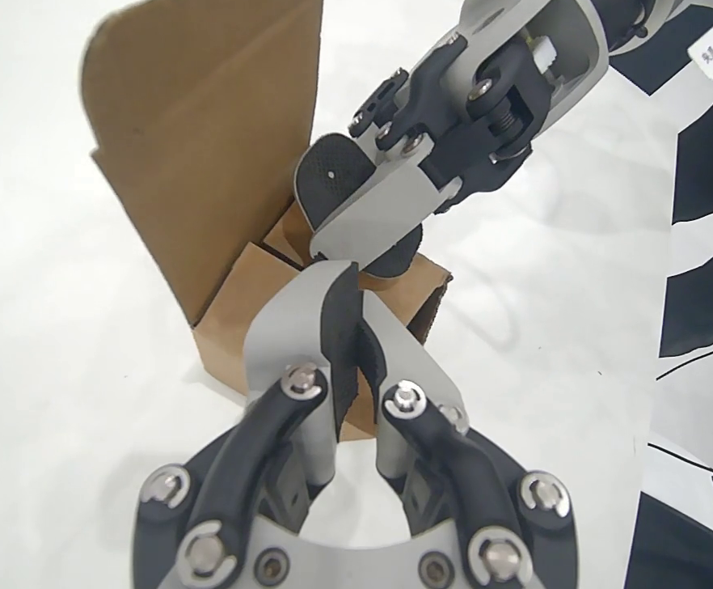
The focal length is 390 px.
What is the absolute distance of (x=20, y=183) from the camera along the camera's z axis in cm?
21.1

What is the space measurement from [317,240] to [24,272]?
173 mm

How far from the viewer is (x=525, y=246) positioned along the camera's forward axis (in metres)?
0.31

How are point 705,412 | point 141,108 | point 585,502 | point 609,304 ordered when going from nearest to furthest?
point 141,108
point 585,502
point 609,304
point 705,412

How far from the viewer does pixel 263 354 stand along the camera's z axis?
0.10 meters

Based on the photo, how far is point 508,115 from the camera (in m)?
0.11

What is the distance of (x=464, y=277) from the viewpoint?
28.0cm

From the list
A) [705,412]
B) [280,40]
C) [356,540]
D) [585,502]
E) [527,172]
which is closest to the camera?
[280,40]

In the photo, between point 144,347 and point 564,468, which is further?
point 564,468

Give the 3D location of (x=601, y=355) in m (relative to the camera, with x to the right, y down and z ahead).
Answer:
(0.187, 0.047, 0.292)

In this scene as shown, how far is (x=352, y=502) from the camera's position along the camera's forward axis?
0.20 m

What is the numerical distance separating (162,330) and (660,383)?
1517 mm

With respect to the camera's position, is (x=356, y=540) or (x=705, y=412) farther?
(x=705, y=412)

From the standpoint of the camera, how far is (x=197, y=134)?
8.3 centimetres

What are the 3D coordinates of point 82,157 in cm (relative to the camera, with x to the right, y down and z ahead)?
(-16.7, -8.4, 22.7)

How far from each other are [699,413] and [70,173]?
1699 mm

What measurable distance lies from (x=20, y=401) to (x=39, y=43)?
0.24 metres

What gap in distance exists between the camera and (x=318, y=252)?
5.50 inches

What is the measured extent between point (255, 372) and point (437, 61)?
4.28 inches

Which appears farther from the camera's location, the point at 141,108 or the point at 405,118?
the point at 405,118

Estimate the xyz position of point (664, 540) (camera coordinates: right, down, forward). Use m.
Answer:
(0.494, 0.395, 0.585)

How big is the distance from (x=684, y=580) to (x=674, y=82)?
2687 millimetres

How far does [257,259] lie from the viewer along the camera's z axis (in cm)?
13.8
